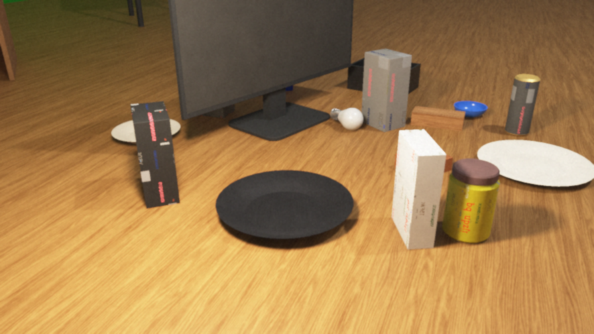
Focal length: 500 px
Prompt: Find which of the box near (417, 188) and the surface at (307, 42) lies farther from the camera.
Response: surface at (307, 42)

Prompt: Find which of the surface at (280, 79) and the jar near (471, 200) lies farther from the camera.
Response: surface at (280, 79)

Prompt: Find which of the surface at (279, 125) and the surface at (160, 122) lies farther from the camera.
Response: surface at (279, 125)

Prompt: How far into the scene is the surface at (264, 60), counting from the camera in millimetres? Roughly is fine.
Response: 1127

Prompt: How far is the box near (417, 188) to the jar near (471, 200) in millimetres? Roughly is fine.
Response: 87

